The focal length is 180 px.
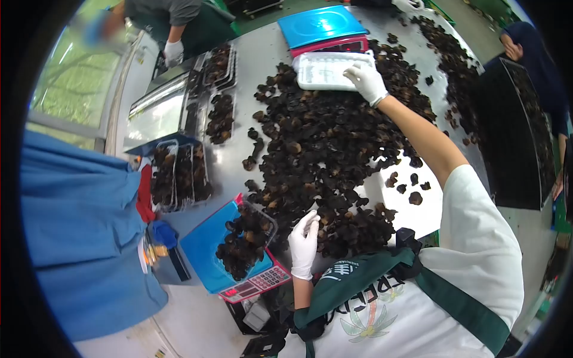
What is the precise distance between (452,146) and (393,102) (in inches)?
6.59

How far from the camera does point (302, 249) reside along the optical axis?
0.378 metres

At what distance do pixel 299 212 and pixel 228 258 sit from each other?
0.832 feet

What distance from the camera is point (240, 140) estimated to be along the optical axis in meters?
0.605

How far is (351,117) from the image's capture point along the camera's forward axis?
20.20 inches

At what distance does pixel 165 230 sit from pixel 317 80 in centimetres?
87.9

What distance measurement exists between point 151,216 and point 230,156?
0.534 meters

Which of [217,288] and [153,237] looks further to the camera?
[153,237]

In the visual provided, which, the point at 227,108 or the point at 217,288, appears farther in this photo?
the point at 227,108

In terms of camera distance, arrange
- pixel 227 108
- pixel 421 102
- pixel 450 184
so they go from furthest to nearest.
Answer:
pixel 227 108, pixel 421 102, pixel 450 184

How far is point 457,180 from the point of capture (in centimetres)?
21.3

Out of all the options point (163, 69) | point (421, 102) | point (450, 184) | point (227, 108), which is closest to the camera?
point (450, 184)

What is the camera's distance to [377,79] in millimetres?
357

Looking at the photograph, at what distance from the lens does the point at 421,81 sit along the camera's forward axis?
0.519 metres

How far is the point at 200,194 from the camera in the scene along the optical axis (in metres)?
0.609

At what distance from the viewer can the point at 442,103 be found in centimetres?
50.9

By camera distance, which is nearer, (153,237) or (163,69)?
(153,237)

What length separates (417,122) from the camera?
0.295 meters

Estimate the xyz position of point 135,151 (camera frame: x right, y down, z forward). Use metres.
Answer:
(-0.947, -0.177, 0.729)

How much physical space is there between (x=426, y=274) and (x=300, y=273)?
25.6 centimetres

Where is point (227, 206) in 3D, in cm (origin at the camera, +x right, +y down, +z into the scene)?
(-20.7, 7.1, 49.1)

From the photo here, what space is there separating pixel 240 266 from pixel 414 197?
57.6 centimetres

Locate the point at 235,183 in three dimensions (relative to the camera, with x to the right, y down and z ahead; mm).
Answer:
(-228, 4, 622)
